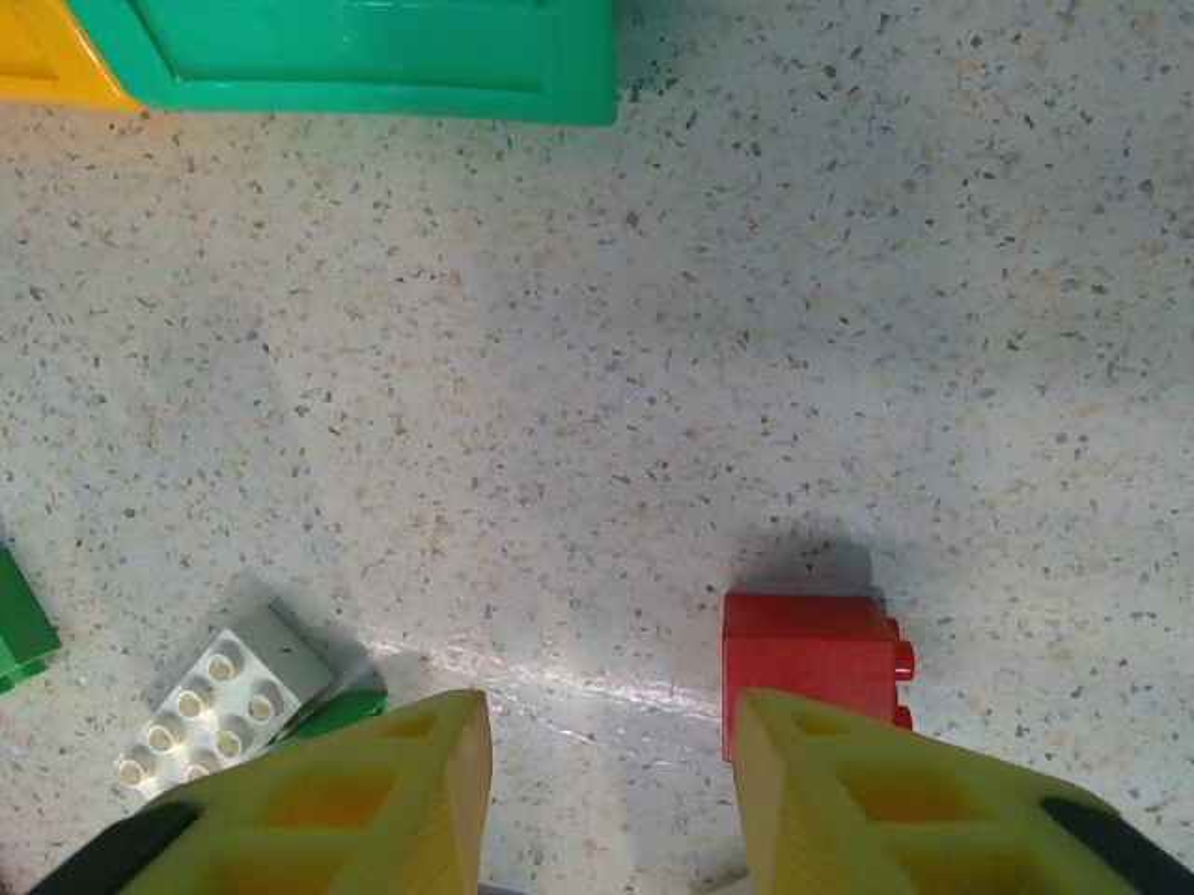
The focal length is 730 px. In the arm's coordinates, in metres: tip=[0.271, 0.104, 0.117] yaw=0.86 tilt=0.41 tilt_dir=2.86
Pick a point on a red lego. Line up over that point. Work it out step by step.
Red lego: pixel (805, 644)
Going straight down, the gripper lands at: (679, 547)
Error right in the picture ≈ 0.030 m
Error up in the picture ≈ -0.015 m
Picture right, in the arm's axes = (cos(yaw), sin(yaw)) = (cos(0.86), sin(0.86)) = (0.652, 0.758)
Picture up, in the arm's axes = (-sin(yaw), cos(yaw)) = (-0.758, 0.652)
Move = error right · picture right + error up · picture up = 0.030 · (0.652, 0.758) + (-0.015) · (-0.758, 0.652) = (0.031, 0.013) m
New position = tip + move = (0.271, 0.104) + (0.031, 0.013) = (0.302, 0.117) m
Distance to move = √(0.031² + 0.013²) = 0.034 m
Already lined up (within 0.02 m)? 0.034 ≥ 0.02, so no
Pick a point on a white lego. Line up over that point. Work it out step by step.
White lego: pixel (217, 694)
Going straight down, the gripper lands at: (679, 547)
Error right in the picture ≈ -0.132 m
Error up in the picture ≈ -0.043 m
Picture right, in the arm's axes = (cos(yaw), sin(yaw)) = (cos(0.86), sin(0.86)) = (0.652, 0.758)
Picture up, in the arm's axes = (-sin(yaw), cos(yaw)) = (-0.758, 0.652)
Move = error right · picture right + error up · picture up = -0.132 · (0.652, 0.758) + (-0.043) · (-0.758, 0.652) = (-0.053, -0.128) m
New position = tip + move = (0.271, 0.104) + (-0.053, -0.128) = (0.218, -0.024) m
Distance to move = √((-0.053)² + (-0.128)²) = 0.139 m
Already lined up (within 0.02 m)? 0.139 ≥ 0.02, so no
